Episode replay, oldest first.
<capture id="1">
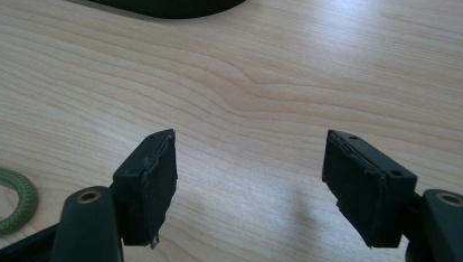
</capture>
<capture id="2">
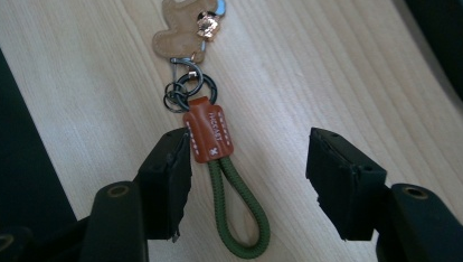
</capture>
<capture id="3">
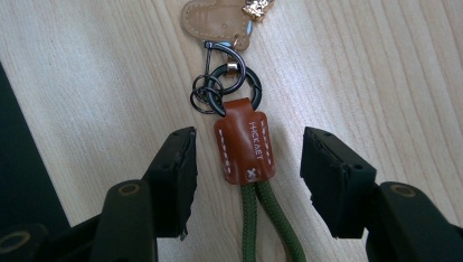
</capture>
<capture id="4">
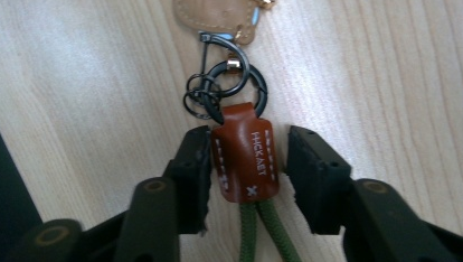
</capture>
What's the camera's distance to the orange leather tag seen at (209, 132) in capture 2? 14.8 centimeters.
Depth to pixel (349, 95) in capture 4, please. 10.6 centimeters.
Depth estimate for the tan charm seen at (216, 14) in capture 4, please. 9.9 centimeters.
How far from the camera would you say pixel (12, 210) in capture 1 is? 12.6 centimeters.
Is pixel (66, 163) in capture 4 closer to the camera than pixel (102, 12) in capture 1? Yes.
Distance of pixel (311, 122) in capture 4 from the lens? 10.7 centimeters.
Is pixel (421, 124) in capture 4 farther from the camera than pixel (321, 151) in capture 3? Yes.
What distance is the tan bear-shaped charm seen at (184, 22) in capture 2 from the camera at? 16.2 centimeters.
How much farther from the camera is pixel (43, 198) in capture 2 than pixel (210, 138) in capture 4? 5.6 centimeters.
